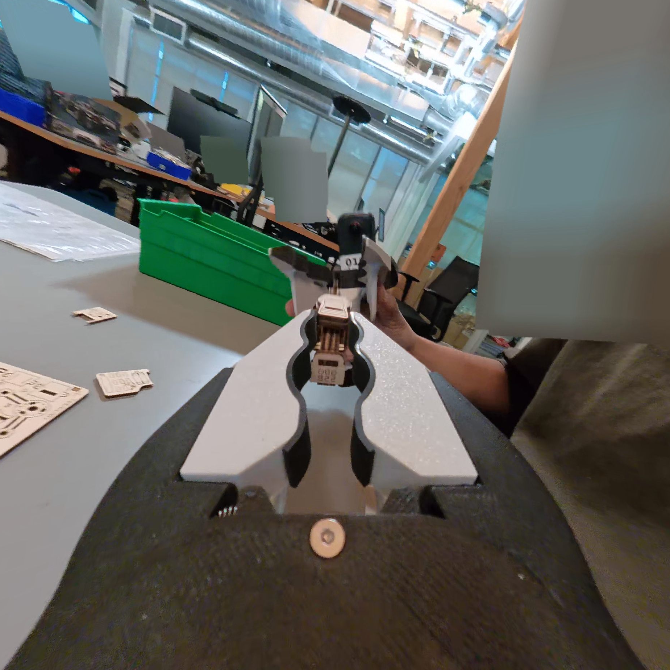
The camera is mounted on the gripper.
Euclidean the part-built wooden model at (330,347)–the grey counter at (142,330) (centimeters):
26.7
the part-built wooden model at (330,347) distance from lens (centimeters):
14.1
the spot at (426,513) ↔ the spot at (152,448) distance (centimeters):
6.4
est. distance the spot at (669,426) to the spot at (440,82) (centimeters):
497.0
